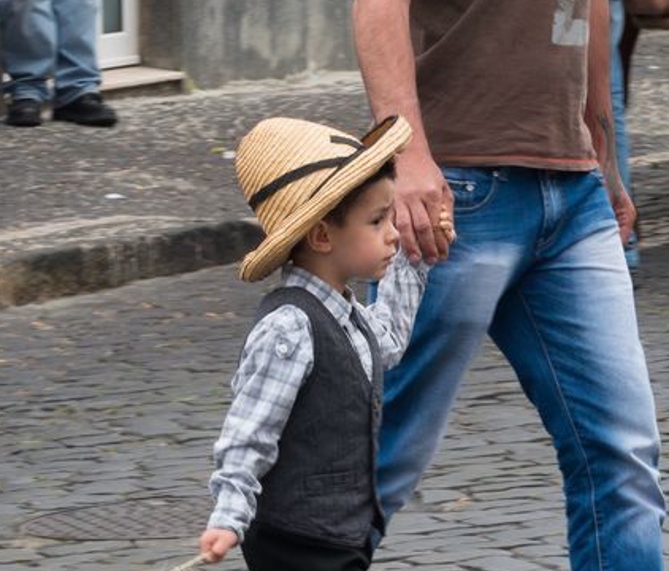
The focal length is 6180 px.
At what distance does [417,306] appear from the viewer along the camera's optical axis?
1069 cm

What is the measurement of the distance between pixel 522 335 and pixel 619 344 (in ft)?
0.75

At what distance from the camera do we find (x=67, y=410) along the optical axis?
56.8 ft

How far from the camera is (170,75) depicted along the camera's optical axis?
1129 inches

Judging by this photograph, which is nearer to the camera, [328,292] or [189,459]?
[328,292]

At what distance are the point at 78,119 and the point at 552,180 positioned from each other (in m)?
15.4

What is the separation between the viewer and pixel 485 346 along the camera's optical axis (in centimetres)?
1897

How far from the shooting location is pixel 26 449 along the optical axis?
53.5 ft

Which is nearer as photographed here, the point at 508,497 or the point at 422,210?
the point at 422,210

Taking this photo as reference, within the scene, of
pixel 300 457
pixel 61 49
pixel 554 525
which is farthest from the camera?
pixel 61 49

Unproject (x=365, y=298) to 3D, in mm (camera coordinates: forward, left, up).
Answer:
(11466, -57, -25)

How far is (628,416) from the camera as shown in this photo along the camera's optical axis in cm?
1081

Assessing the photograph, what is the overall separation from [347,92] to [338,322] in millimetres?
19067

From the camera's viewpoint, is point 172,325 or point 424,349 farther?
point 172,325

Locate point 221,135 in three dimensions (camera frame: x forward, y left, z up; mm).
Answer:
(26365, 483, 639)

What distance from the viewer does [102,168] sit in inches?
960

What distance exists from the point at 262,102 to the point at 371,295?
1757 centimetres

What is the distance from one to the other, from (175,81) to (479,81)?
17959 millimetres

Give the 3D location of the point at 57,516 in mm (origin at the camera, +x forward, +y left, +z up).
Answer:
(14802, 662, -552)

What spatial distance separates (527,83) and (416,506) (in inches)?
159

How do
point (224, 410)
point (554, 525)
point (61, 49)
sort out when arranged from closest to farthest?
point (554, 525) → point (224, 410) → point (61, 49)

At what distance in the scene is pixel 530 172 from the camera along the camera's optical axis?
35.6 feet

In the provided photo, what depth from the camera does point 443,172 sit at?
427 inches
